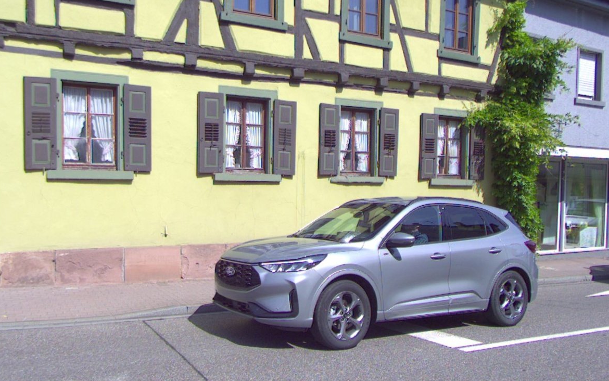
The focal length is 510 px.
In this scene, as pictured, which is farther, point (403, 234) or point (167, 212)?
point (167, 212)

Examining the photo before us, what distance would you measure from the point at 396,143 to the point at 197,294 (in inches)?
231

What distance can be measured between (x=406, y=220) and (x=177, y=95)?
472 centimetres

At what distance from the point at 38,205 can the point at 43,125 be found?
1205mm

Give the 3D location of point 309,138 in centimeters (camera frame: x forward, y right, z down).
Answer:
(1036, 8, -100)

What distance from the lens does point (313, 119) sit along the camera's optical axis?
34.0 ft

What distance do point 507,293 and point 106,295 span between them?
18.1 ft

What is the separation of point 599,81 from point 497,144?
4.99 m

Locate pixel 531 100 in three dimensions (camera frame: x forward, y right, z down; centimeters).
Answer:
(1317, 535, -205)

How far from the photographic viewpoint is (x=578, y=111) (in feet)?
49.8

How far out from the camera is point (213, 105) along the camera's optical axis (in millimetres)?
9156

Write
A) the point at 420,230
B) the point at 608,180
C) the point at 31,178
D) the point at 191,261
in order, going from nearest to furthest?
the point at 420,230, the point at 31,178, the point at 191,261, the point at 608,180

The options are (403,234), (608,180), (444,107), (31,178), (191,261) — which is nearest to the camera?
(403,234)

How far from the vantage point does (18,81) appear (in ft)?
24.1

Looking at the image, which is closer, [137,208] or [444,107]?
[137,208]

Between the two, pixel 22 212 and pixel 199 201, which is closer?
pixel 22 212

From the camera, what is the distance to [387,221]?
298 inches

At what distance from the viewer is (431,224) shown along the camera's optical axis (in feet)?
22.3

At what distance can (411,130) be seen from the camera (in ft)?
38.7

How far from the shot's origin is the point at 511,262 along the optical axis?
7.06 meters

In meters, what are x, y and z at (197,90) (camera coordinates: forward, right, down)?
(9.00, -1.92, -1.72)

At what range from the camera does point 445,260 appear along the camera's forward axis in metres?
6.38

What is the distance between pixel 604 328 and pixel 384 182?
208 inches
